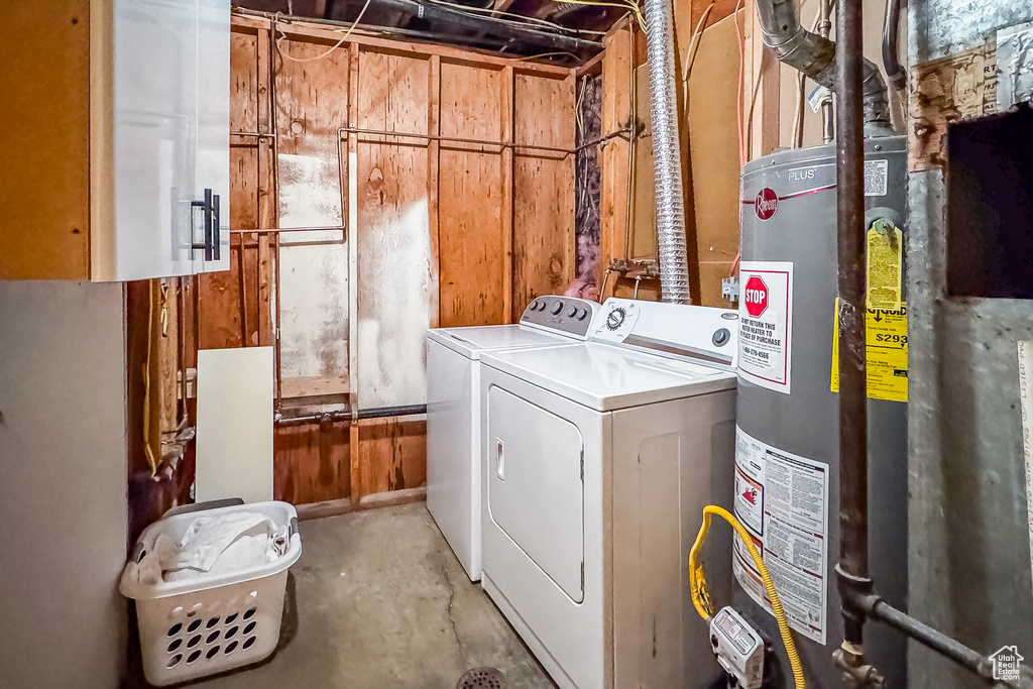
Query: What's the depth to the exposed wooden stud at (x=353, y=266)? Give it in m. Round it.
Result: 2.9 metres
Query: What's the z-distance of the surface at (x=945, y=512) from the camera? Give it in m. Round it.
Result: 1.2 metres
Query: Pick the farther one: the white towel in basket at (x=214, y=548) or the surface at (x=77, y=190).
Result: the white towel in basket at (x=214, y=548)
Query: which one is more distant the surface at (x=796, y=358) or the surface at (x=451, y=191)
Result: the surface at (x=451, y=191)
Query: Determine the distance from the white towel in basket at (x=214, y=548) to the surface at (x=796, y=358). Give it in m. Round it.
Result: 1.8 metres
